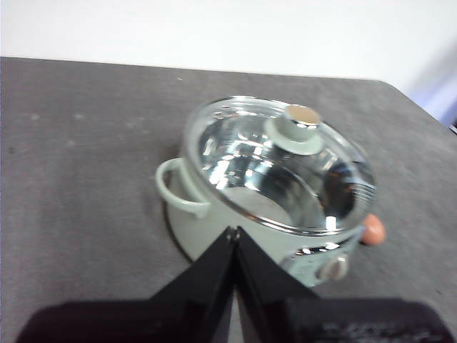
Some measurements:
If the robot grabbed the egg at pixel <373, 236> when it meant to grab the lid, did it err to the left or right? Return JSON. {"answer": "right"}
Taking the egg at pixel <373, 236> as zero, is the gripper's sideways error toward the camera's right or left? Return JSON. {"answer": "left"}
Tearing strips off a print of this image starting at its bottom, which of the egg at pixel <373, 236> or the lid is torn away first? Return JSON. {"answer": "the egg"}
